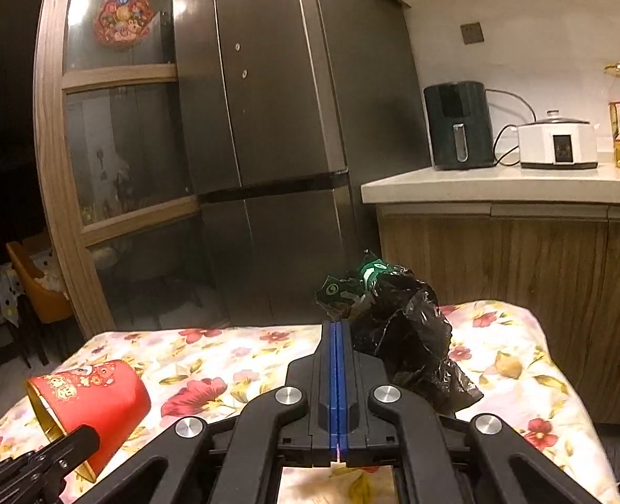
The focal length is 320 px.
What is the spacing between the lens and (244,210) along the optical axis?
1070 mm

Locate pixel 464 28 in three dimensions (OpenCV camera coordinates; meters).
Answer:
(0.611, -0.919, 0.974)

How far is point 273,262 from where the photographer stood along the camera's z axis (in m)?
1.045

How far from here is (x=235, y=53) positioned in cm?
87.0

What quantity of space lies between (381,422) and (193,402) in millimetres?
330

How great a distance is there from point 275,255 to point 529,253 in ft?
2.423

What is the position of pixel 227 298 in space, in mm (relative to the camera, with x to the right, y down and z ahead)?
(-355, 199, 1356)

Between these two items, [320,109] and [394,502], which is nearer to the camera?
[394,502]

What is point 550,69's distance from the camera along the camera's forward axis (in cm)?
81.2

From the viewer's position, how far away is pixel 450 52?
1.057 m

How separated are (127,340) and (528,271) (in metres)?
0.881

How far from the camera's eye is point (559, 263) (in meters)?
0.592

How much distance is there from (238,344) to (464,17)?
1406 mm

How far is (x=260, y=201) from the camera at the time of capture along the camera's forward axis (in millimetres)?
998

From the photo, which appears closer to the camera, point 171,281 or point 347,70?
point 347,70

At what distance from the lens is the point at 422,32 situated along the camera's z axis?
3.591 ft

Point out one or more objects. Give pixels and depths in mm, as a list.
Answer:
- wooden counter [545,183]: 557 mm
- fridge [279,119]: 841 mm
- crumpled black plastic bag [403,335]: 124 mm

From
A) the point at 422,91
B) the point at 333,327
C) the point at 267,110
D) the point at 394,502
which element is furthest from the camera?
the point at 422,91
